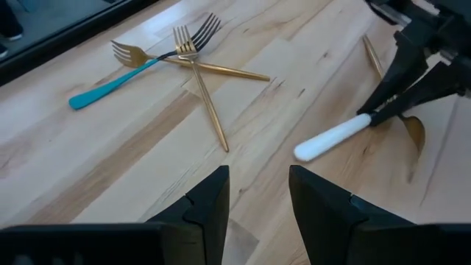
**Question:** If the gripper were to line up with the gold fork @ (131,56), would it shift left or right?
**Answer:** left

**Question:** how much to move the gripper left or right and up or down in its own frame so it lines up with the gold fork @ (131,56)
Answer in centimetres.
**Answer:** left by 14.7 / up by 4.6

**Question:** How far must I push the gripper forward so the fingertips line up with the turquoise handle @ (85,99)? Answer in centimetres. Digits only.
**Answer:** 17.5

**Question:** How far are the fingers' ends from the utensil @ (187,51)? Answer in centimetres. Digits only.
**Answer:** 24.6

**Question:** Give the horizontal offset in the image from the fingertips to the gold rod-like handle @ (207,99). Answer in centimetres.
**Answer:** left by 4.5

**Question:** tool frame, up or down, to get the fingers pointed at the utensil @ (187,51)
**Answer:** up

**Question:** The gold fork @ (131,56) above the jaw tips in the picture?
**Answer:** yes

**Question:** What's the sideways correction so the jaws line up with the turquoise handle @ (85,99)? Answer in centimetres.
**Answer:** left by 18.8

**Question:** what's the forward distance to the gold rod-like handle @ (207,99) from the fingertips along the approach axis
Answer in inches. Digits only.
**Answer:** 6.6

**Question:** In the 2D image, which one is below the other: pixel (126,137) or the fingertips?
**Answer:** the fingertips

